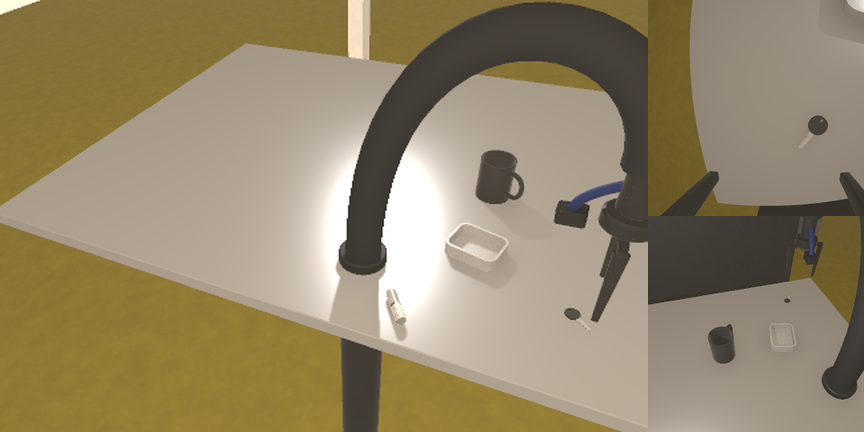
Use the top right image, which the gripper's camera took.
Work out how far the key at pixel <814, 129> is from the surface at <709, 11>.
21.7cm
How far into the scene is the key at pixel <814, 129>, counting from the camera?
18.7cm
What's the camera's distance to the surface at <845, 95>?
17.6cm
